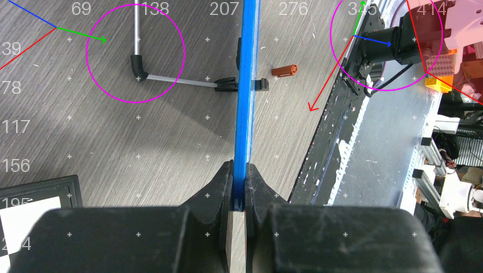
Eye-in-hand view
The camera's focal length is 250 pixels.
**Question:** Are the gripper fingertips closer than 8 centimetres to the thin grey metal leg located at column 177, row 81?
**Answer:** no

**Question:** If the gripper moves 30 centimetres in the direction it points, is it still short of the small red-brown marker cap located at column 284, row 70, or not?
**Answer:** no

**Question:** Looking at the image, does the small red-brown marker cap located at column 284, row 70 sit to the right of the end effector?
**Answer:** yes

